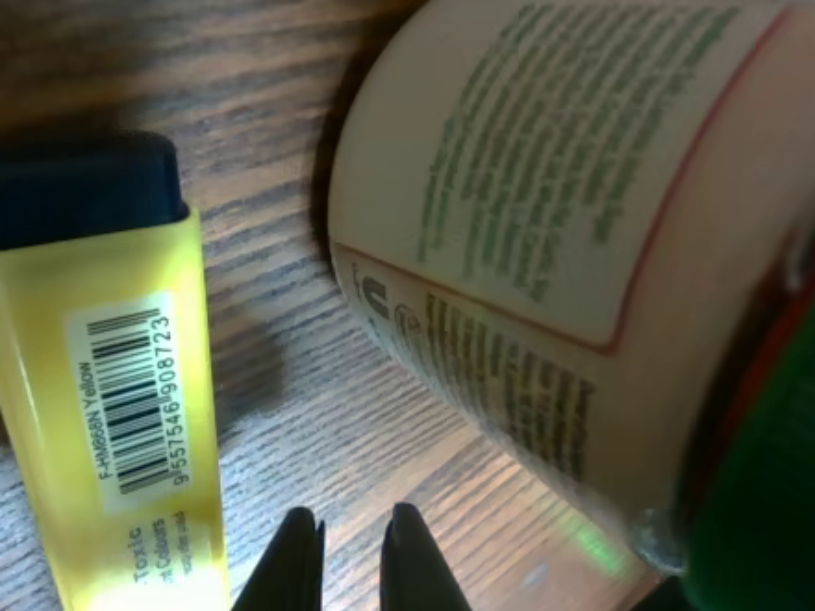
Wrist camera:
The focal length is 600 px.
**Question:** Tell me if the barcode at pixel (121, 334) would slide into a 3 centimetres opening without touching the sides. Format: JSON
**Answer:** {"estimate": true}

